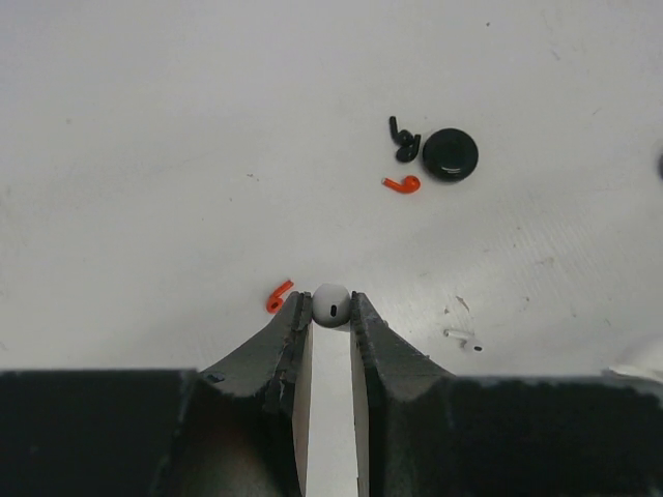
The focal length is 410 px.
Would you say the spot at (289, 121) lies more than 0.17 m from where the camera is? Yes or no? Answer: yes
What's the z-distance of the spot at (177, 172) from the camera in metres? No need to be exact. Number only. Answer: 0.36
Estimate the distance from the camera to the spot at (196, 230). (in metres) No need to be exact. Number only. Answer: 0.35
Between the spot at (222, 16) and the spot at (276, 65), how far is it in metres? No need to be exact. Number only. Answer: 0.08
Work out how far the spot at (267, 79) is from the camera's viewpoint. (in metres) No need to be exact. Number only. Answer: 0.38
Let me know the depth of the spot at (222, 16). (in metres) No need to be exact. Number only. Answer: 0.39
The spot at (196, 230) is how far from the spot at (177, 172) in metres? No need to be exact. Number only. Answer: 0.06
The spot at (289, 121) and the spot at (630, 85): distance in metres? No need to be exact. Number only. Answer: 0.33
